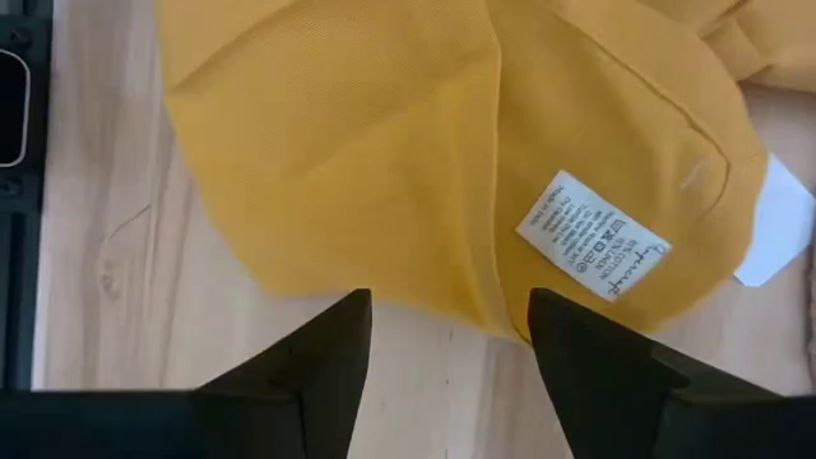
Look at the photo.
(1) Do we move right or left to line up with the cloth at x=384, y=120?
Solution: left
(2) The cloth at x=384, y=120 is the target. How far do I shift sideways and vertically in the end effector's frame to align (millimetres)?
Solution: 20 left, 41 up
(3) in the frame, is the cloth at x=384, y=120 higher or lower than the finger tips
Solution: higher
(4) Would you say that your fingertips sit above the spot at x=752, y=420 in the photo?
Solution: yes
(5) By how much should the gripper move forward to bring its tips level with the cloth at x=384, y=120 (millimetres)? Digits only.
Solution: 52
